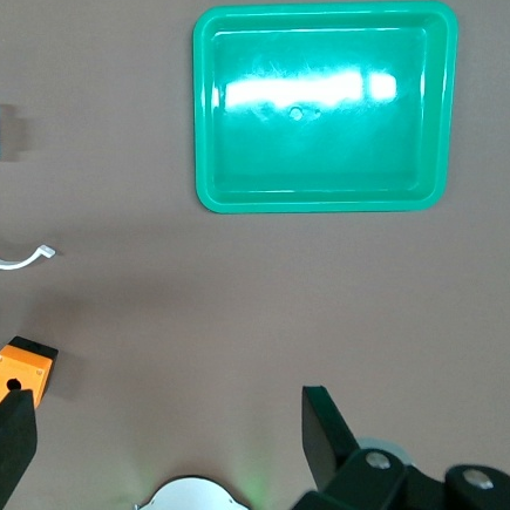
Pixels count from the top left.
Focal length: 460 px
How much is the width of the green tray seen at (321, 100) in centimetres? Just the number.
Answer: 33.0
